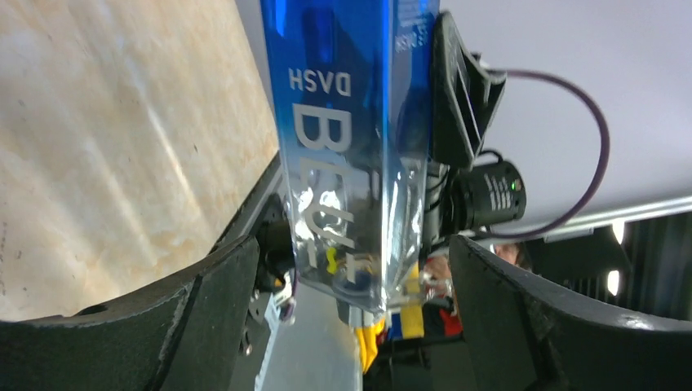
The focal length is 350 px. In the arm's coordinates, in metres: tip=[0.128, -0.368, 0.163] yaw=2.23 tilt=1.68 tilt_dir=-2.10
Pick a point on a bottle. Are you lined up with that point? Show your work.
Bottle: pixel (349, 48)
Spot straight below the gripper: (45, 315)
Offset right in the picture ≈ -0.072 m, after correcting for the viewing angle (in raw pixels, the point is right of the landing spot)
Offset up in the picture ≈ 0.013 m
Picture right, in the arm's axes = (cos(yaw), sin(yaw)) = (cos(2.23), sin(2.23)) = (-0.612, 0.790)
Picture up, in the arm's axes = (-sin(yaw), cos(yaw)) = (-0.790, -0.612)
Move = offset right * picture right + offset up * picture up = -0.072 * (-0.612, 0.790) + 0.013 * (-0.790, -0.612) = (0.034, -0.065) m
Target = tip + move = (0.128, -0.368) + (0.034, -0.065) = (0.162, -0.433) m
Distance to move = sqrt(0.034^2 + (-0.065)^2) = 0.073 m
Lined up (within 0.02 m)? 0.073 >= 0.02, so no
